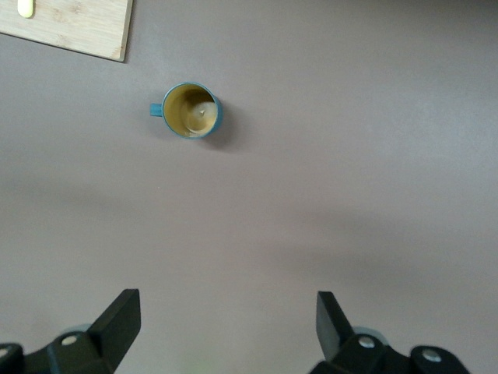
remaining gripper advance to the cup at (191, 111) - 15.2in
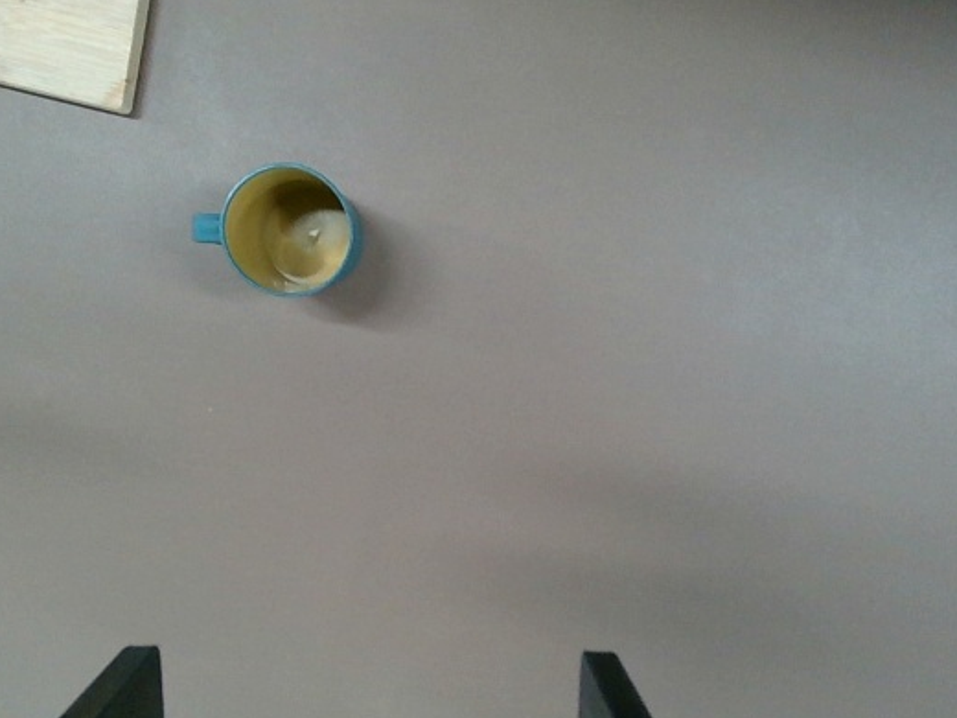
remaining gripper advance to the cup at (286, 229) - 15.4in
